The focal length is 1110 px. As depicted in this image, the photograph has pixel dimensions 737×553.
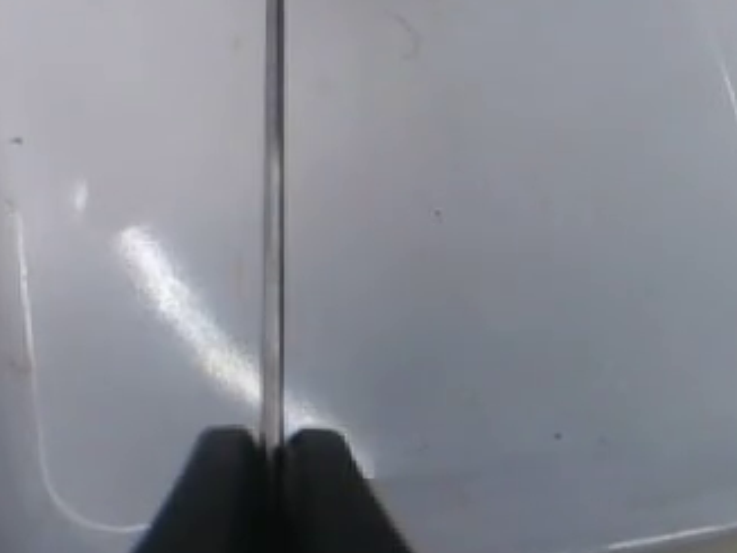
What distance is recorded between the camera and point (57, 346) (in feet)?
0.57

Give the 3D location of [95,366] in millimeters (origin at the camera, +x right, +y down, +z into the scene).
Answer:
(-43, 14, 175)

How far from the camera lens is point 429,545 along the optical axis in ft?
0.61

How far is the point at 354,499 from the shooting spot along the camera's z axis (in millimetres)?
100

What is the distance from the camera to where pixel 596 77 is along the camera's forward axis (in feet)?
0.78

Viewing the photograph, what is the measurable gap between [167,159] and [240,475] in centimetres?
9.8

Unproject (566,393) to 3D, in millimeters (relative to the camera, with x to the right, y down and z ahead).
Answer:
(36, 21, 212)

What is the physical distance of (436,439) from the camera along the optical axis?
0.20 m

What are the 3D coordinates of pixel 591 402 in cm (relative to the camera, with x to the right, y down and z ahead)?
(4.1, 2.3, 21.3)

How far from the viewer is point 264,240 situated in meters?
0.19

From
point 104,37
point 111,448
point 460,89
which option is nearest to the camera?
point 111,448

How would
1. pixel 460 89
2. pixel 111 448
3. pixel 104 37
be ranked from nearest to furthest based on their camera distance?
pixel 111 448, pixel 104 37, pixel 460 89

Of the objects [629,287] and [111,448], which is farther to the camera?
[629,287]

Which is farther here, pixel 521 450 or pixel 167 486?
pixel 521 450

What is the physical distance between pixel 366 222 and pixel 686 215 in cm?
7.3

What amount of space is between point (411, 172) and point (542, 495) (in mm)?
63

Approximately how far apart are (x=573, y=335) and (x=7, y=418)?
0.11m

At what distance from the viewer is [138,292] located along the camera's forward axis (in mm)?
182

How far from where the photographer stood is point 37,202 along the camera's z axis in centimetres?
17.8

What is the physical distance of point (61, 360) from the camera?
173 mm

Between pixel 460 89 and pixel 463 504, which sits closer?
pixel 463 504

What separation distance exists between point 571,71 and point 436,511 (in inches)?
3.86

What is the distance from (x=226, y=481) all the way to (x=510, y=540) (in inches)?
4.03
